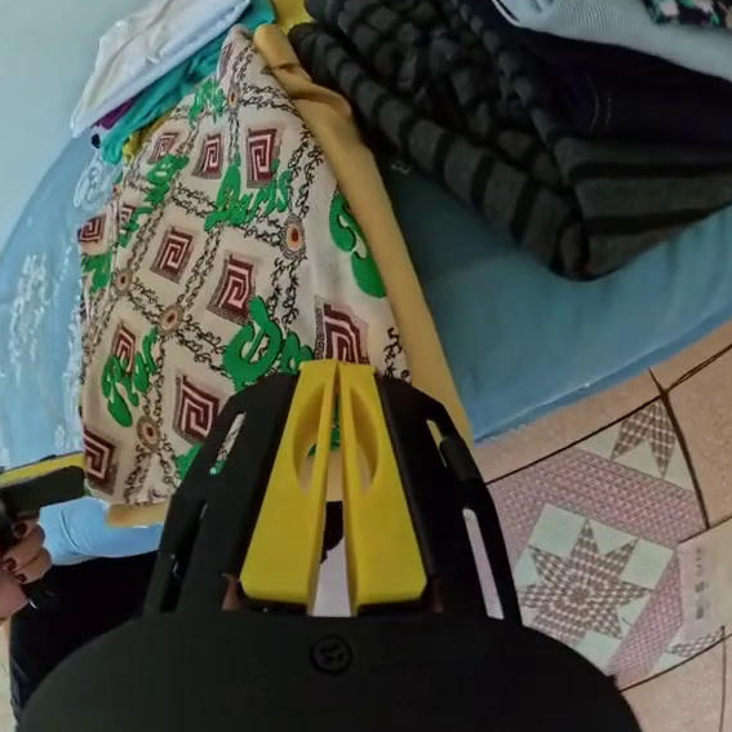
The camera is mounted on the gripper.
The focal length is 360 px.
**Question:** How far does the camera sit from the spot at pixel x=109, y=156?
**Answer:** Depth: 0.369 m.

**Question:** At what distance from the camera does the spot at pixel x=544, y=577 appear?
**Answer:** Its depth is about 0.650 m.

**Question:** What depth does the camera see the spot at pixel x=590, y=347 at?
**Answer:** Close to 0.213 m.

**Question:** What depth would a depth sensor at the camera report for the spot at pixel x=575, y=360?
**Answer:** Roughly 0.217 m.

**Question:** So is the spot at pixel x=284, y=110 further from the camera than 0.097 m, would you say? Answer yes or no.
**Answer:** Yes

**Question:** The spot at pixel x=465, y=122 or the spot at pixel x=160, y=314: which one is farther away from the camera?
**Answer:** Looks like the spot at pixel x=160, y=314.

**Question:** how far between the spot at pixel x=465, y=122 and the spot at pixel x=544, y=577
**Answer:** It comes to 0.819 m.

